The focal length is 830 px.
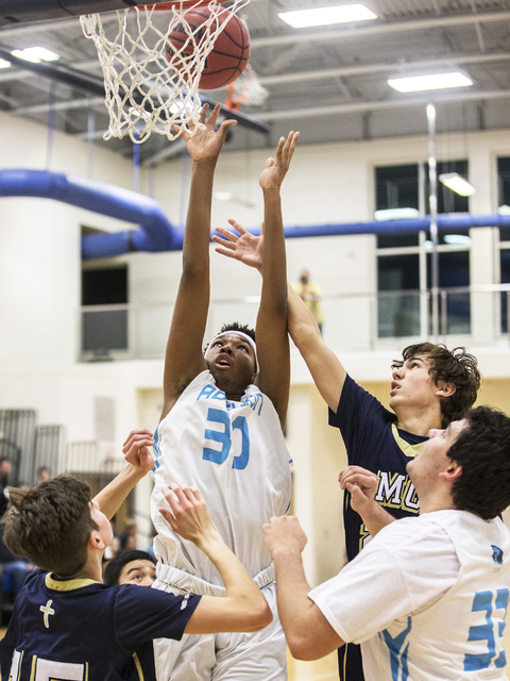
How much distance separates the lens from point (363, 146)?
624 inches

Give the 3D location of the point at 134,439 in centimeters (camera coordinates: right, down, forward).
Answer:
(-41, 34, 280)

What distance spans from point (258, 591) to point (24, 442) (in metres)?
11.3

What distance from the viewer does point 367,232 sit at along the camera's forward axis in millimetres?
14031

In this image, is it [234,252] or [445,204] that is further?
[445,204]

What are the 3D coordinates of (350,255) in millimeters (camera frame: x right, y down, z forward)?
(1811, -1608, 15719)

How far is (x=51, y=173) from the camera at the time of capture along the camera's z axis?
10945 mm

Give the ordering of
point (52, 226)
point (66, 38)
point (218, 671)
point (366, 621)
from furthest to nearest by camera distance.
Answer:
point (52, 226), point (66, 38), point (218, 671), point (366, 621)

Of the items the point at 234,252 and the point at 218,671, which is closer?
the point at 218,671

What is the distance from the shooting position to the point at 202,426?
2879 millimetres

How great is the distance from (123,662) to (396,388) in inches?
57.4

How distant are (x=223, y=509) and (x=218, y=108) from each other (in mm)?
1450

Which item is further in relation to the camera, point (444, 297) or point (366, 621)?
point (444, 297)

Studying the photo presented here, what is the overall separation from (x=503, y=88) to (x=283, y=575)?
44.2 feet

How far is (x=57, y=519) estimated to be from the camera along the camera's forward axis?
7.32 feet

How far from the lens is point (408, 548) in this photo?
80.3 inches

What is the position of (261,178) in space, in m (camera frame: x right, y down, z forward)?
(0.03, -0.62, 3.13)

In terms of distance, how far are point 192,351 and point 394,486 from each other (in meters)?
0.88

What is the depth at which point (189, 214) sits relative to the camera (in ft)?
10.1

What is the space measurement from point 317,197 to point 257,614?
14.3 meters

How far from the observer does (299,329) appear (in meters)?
3.17

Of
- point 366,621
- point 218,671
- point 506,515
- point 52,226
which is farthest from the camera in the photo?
point 52,226

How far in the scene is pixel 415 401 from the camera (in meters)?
3.09
